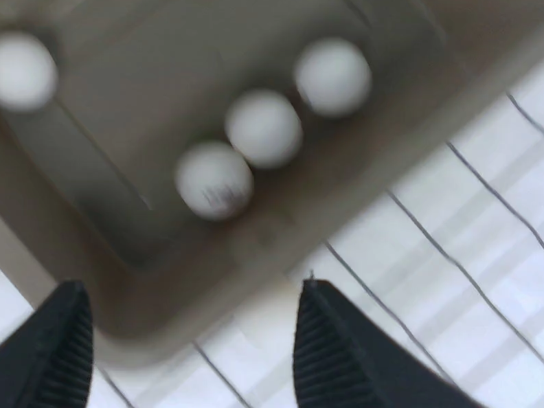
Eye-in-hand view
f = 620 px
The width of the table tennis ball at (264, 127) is 1.8 inches.
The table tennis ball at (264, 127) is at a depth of 13.0 inches.
